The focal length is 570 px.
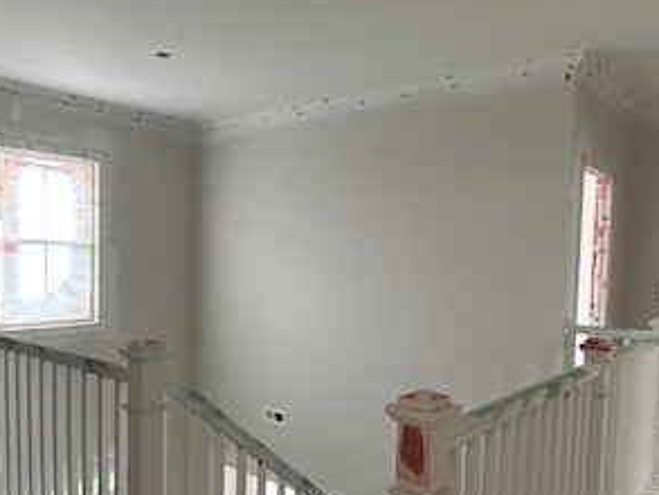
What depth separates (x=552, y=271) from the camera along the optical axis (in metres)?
3.63

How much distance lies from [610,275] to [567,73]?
70.4 inches

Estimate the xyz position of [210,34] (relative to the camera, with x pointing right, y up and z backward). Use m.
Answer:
(-0.68, 1.20, -3.43)

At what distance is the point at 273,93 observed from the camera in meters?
4.59

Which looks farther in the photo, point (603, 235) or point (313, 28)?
point (603, 235)

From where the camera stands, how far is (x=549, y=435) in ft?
6.18

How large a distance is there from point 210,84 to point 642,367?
345 cm

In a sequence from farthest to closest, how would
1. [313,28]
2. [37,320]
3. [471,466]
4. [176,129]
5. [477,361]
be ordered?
[176,129] → [37,320] → [477,361] → [313,28] → [471,466]

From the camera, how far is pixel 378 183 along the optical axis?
447cm

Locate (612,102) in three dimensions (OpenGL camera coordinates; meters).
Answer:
(2.13, 1.07, -4.32)

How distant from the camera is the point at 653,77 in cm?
399

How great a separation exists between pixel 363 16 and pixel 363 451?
3.12 metres

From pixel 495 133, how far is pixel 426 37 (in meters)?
0.89

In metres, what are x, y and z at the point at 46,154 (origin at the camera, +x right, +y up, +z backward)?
(-2.25, 0.72, -4.70)

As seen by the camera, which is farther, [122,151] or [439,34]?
[122,151]

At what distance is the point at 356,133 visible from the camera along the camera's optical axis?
4.63 metres

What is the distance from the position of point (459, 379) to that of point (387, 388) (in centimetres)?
63

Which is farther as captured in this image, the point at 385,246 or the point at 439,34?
the point at 385,246

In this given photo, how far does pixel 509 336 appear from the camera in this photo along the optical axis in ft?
12.4

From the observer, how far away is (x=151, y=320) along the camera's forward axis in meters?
5.37

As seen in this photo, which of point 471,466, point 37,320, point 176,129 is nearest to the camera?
point 471,466

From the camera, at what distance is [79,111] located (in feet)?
16.0

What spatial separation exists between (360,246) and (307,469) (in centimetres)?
196
